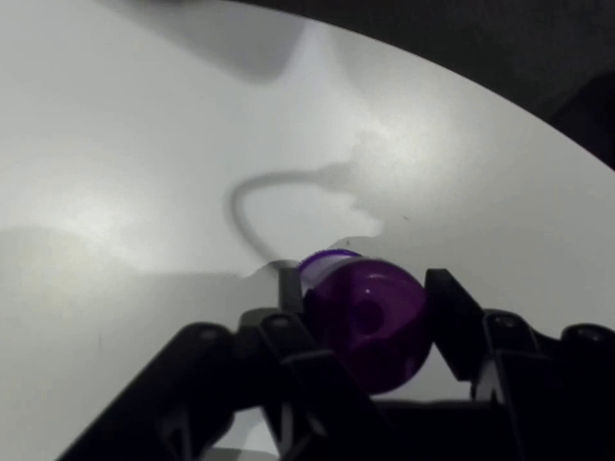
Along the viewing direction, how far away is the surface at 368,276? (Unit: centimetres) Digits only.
15.5

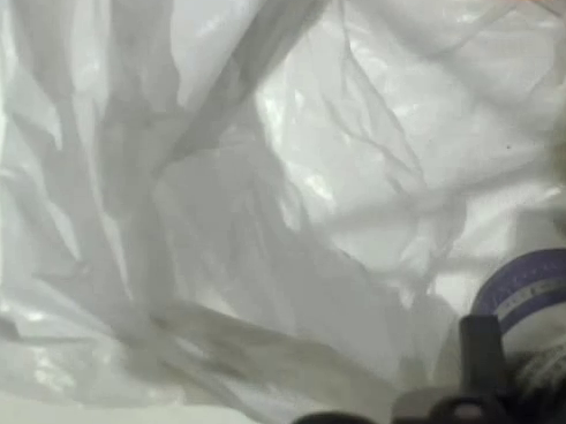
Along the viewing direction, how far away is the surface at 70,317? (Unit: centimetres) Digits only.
18.6

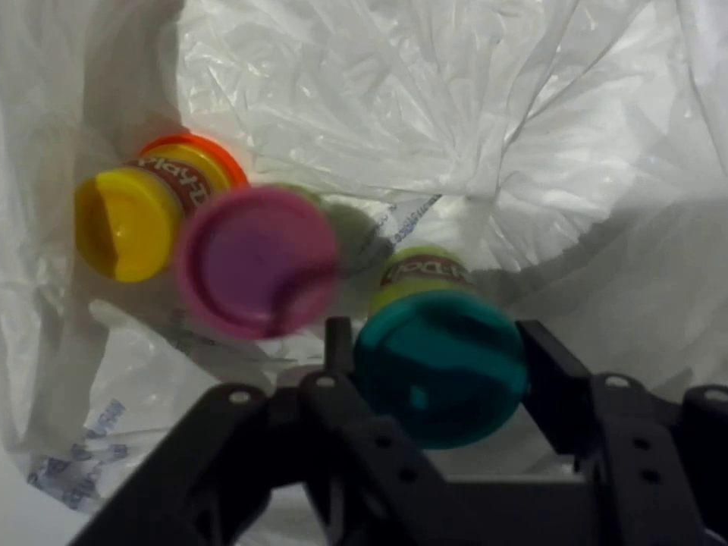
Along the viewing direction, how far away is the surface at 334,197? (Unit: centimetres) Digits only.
22.1

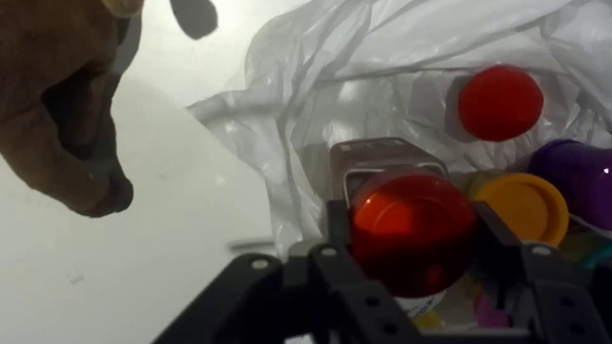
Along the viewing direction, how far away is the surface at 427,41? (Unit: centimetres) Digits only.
23.3

